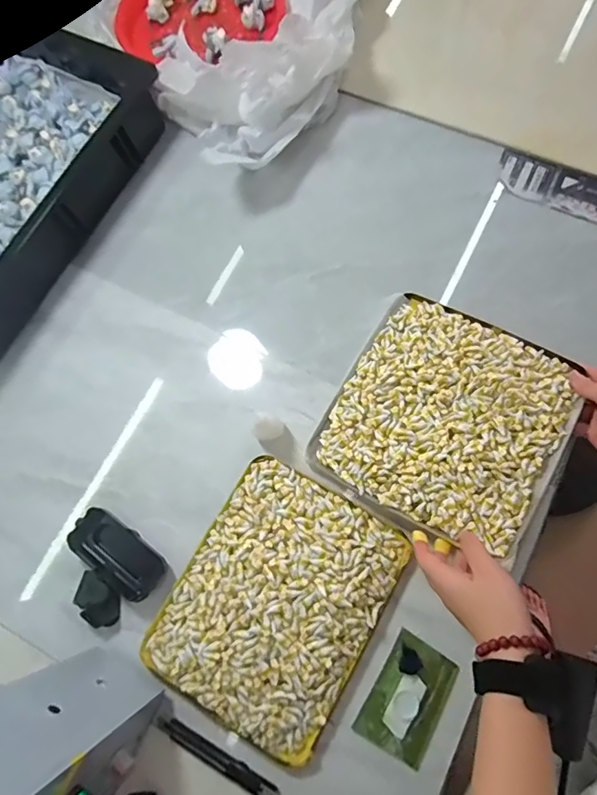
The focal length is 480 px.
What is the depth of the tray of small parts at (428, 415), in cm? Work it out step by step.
Endpoints: (341, 382), (556, 490)
Actual size ≈ 26.1 cm
Size in the image = √((556 - 341)² + (490 - 382)²) = 241 px
Depth = focal length · actual size / size in the image = 480 · 26.1 / 241 = 52.0 cm
